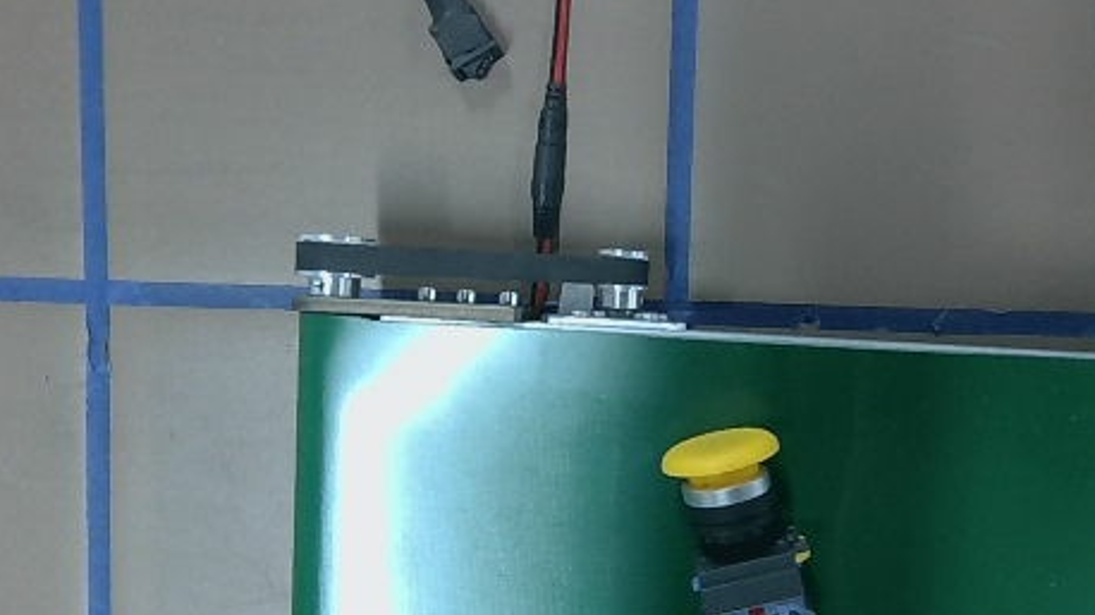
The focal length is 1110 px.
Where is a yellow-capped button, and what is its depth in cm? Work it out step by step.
Location: (728, 458)
Edges: (664, 470), (779, 447)
Size in the image = sqrt((779 - 664)^2 + (470 - 447)^2) = 117 px
Actual size ≈ 3.9 cm
Distance = focal length * actual size / size in the image = 1110 * 3.9 / 117 = 37.0 cm
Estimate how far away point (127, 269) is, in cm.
45.4
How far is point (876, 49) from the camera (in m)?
0.43
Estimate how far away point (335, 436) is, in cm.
38.2
